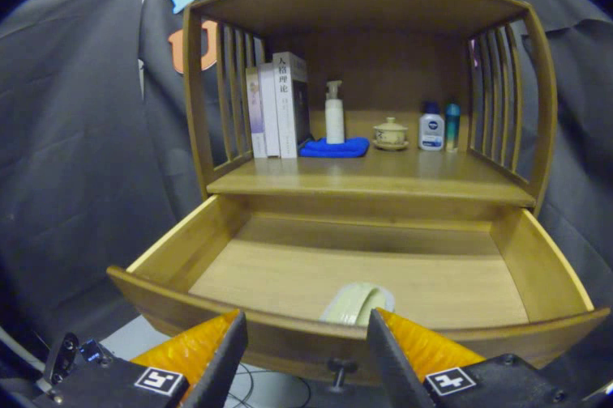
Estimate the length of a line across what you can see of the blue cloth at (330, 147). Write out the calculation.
Physical size ≈ 15.0 cm
Edges: (301, 148), (367, 147)
Size in the image = √((367 - 301)² + (148 - 147)²) = 66 px
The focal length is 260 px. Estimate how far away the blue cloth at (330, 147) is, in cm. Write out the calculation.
Depth = focal length × physical size / size in the image = 260 × 15.0 / 66 = 59.1 cm
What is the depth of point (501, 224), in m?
0.38
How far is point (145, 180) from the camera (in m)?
0.99
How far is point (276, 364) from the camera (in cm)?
21.7
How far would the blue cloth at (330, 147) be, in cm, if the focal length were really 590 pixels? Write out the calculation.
Depth = focal length × physical size / size in the image = 590 × 15.0 / 66 = 134.1 cm
